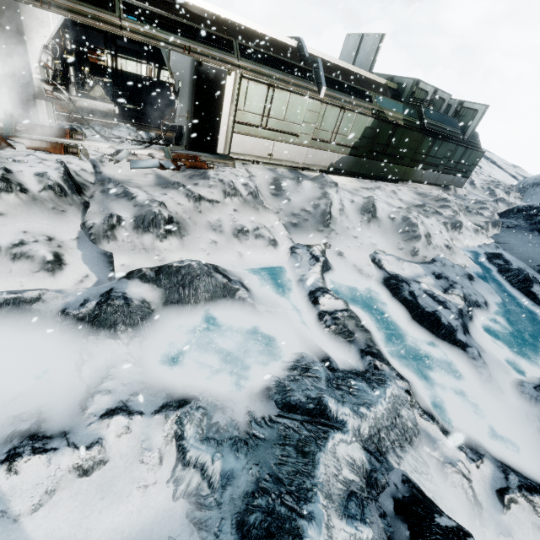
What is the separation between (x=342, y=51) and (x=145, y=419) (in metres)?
24.2

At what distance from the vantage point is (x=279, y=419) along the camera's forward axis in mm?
3695

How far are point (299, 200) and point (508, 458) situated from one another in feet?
26.8

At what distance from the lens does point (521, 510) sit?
139 inches

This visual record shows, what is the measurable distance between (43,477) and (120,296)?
8.11 ft

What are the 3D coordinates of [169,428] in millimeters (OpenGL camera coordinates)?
(-1221, -1916, -3270)

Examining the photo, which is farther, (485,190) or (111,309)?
(485,190)

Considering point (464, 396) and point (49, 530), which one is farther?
point (464, 396)

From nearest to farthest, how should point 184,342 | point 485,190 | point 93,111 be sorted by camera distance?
point 184,342 → point 93,111 → point 485,190

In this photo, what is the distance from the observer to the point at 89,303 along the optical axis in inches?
174

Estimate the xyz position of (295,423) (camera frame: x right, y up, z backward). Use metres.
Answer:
(0.34, -2.06, -3.61)

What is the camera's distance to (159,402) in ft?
11.6

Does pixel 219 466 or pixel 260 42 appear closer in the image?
pixel 219 466

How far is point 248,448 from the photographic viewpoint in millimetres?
3312

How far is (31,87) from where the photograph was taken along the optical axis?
275 inches

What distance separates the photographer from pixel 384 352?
554 cm

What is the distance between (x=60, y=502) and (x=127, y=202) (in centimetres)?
541

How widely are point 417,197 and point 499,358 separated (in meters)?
10.9

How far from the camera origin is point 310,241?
27.7ft

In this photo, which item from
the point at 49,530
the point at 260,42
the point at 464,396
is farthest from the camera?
the point at 260,42

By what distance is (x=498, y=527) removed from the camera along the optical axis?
3.43m

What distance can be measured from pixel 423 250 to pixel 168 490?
10.3 m

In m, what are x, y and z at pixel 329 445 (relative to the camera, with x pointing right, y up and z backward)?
(0.72, -2.12, -3.27)
